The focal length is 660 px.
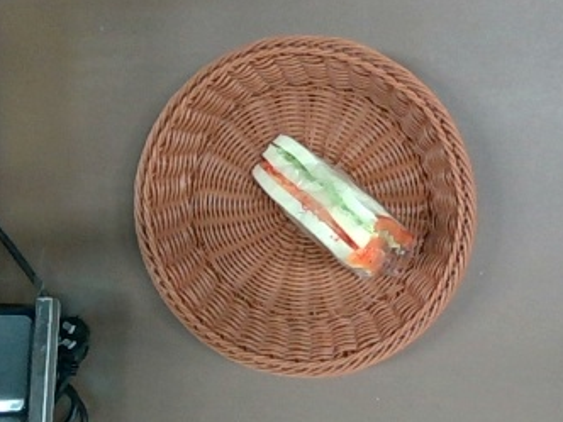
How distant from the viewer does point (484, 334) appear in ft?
1.988

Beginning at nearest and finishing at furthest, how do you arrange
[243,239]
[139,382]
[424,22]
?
[424,22]
[243,239]
[139,382]

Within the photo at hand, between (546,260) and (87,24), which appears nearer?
(546,260)

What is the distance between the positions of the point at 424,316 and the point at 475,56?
0.236 m

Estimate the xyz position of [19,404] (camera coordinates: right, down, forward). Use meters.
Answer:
(-0.235, 0.175, 0.617)

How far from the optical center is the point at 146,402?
2.185 feet

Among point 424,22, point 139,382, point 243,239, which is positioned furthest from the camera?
point 139,382

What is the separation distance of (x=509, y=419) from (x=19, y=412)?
456mm

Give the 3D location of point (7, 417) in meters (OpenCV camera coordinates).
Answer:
(-0.245, 0.187, 0.617)

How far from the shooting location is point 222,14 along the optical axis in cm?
60.8

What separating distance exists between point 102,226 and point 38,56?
6.64 inches

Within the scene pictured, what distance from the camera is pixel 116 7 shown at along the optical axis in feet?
2.041

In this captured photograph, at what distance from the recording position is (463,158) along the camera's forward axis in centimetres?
53.4

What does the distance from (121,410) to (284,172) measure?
301mm

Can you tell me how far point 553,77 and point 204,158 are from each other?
0.324 metres

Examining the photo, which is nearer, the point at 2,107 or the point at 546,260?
the point at 546,260

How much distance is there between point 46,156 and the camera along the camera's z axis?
0.650 meters

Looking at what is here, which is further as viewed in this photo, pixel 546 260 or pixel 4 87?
pixel 4 87

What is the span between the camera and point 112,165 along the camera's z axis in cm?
64.1

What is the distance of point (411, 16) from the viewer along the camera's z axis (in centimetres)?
58.2

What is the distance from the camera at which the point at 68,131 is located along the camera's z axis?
25.33 inches

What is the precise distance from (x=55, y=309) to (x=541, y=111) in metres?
0.465

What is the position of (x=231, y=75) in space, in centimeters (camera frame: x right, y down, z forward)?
(-4.1, -11.5, 56.4)
